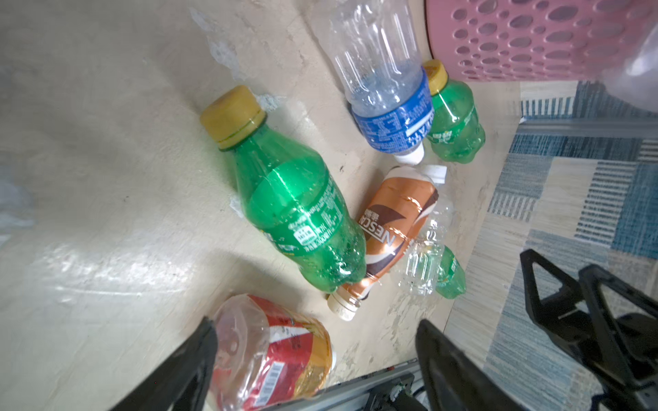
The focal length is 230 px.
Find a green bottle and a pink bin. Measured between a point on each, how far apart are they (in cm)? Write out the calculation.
Green bottle: at (293, 203), depth ≈ 12.8 cm
Pink bin: at (494, 40), depth ≈ 23.0 cm
Difference across the image ≈ 24.3 cm
Depth difference = 23.0 − 12.8 = 10.2 cm
Distance = √(difference across the image² + depth difference²) = √(24.3² + 10.2²) = 26.4 cm
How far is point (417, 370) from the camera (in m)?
0.547
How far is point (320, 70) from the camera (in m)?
0.188
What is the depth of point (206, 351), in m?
0.085
